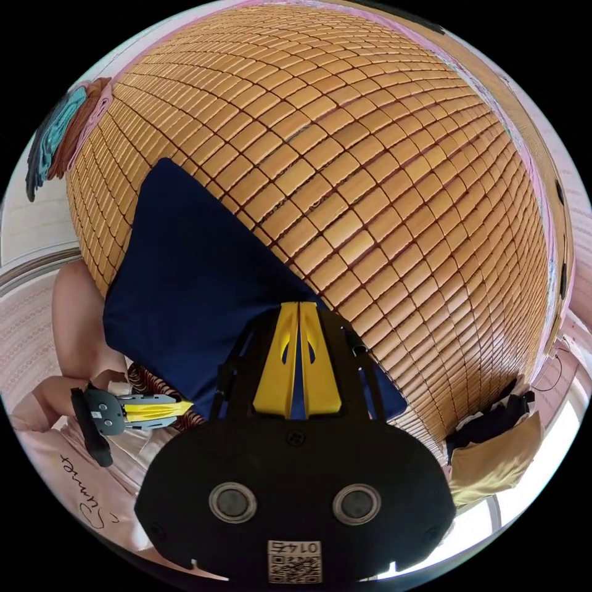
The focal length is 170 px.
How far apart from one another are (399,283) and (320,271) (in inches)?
3.05

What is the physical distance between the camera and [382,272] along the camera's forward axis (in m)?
0.146

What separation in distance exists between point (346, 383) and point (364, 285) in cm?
10.7

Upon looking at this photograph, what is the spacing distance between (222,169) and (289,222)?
8.4 centimetres

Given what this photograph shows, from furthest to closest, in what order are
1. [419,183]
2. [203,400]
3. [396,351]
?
[203,400]
[396,351]
[419,183]

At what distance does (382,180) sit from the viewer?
0.395ft

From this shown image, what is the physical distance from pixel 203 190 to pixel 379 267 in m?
0.177

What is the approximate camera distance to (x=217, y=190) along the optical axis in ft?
0.427

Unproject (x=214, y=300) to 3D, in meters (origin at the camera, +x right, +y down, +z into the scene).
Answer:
(-0.079, -0.002, 0.155)

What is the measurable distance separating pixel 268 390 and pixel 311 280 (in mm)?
107

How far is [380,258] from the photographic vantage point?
0.142 meters

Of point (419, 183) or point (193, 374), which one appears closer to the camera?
point (419, 183)

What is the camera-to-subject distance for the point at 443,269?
13.9cm

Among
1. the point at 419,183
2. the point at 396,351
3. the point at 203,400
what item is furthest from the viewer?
the point at 203,400

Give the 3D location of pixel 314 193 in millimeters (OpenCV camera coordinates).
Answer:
(15, -92, 129)

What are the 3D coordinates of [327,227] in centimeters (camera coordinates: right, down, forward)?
(2.7, -6.4, 13.8)

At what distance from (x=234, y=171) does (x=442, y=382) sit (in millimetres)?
356

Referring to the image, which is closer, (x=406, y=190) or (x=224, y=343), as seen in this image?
(x=406, y=190)

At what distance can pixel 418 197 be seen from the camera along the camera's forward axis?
0.121 m

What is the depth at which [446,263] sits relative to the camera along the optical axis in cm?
13.7

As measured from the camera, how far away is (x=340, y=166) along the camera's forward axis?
12.0 centimetres

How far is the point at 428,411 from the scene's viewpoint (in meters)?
0.193
